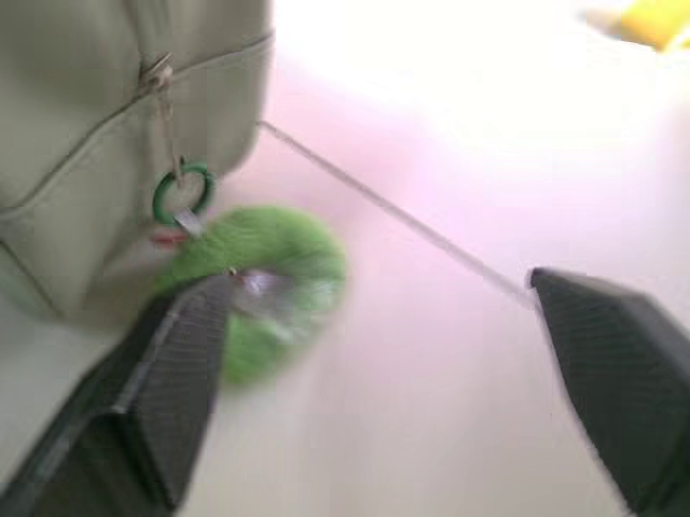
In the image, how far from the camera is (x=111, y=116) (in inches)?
4.44

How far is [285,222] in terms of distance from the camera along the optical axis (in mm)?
176

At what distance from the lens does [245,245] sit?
0.166 m

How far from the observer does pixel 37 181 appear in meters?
0.101

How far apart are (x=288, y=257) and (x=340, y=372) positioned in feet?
0.163

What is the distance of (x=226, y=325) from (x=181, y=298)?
0.022m

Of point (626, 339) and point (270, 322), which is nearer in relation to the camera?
point (626, 339)

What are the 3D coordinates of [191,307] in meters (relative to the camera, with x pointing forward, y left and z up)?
(0.074, 0.026, -0.009)

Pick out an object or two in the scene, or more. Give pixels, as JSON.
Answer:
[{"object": "green plush keychain", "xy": [259, 285]}]

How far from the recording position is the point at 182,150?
0.149m

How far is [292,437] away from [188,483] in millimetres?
69

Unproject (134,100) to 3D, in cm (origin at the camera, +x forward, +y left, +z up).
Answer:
(11.6, 5.6, 4.3)

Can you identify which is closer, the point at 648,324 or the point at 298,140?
the point at 648,324

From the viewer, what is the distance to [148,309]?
0.244 ft

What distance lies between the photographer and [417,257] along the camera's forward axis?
19.1cm

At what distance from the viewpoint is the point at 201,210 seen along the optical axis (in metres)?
0.174

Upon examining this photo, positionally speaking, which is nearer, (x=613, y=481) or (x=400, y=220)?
(x=613, y=481)

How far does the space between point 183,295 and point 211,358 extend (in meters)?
0.014
